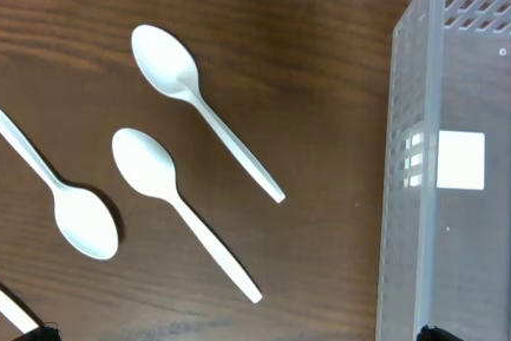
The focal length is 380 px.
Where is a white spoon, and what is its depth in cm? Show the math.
Pixel: (142, 157)
Edge pixels: (117, 131), (260, 299)
Size in pixels = sqrt((260 - 117)^2 + (299 - 131)^2) = 221 px
Physical size: about 16.9 cm
Distance = focal length * physical size / size in pixels = 380 * 16.9 / 221 = 29.1 cm
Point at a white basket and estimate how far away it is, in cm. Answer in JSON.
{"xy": [496, 264], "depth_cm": 29.7}
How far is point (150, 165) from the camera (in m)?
0.293
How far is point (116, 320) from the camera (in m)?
0.290
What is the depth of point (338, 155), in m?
0.300
